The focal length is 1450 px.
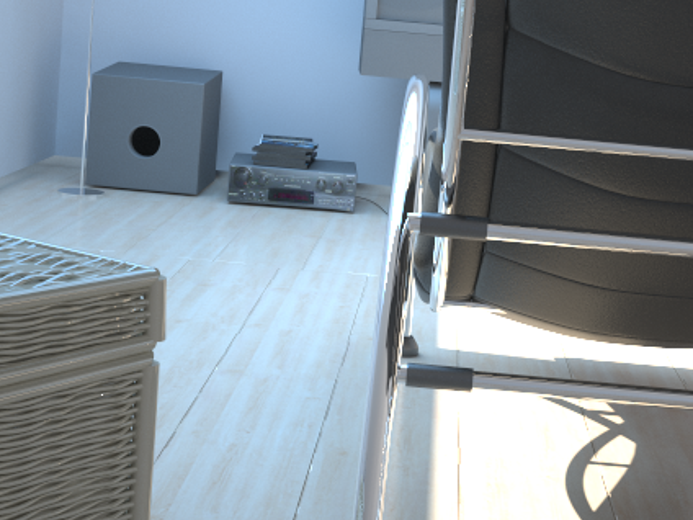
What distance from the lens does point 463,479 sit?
8.03 ft

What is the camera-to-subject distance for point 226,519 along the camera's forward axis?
220cm

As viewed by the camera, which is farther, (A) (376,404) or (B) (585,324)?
(B) (585,324)

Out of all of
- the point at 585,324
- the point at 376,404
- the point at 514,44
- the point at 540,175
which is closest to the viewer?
the point at 376,404

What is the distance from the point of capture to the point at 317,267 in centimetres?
414

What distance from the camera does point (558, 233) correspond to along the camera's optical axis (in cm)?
187

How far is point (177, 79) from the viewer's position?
17.1 ft

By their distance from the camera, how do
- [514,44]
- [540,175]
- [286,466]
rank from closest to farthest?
[514,44] → [540,175] → [286,466]

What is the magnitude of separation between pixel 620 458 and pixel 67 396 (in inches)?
58.1

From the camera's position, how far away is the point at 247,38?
558 cm

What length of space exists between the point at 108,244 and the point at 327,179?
1.10 metres

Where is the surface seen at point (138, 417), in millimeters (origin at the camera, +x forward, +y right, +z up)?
(1460, -204, -154)

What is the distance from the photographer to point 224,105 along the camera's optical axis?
222 inches

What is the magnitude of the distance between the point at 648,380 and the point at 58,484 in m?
2.02

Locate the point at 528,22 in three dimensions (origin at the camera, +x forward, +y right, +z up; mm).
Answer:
(1774, 226, 295)

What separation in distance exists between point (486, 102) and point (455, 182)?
116 mm

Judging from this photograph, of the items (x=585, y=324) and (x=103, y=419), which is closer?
(x=103, y=419)

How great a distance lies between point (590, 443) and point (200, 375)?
0.80 m

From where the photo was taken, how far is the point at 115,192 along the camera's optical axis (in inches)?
205

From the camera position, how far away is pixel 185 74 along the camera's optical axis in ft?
17.6

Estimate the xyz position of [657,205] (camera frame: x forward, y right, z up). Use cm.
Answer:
(193, 42, 7)

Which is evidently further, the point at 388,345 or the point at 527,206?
the point at 527,206

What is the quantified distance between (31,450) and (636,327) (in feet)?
3.50
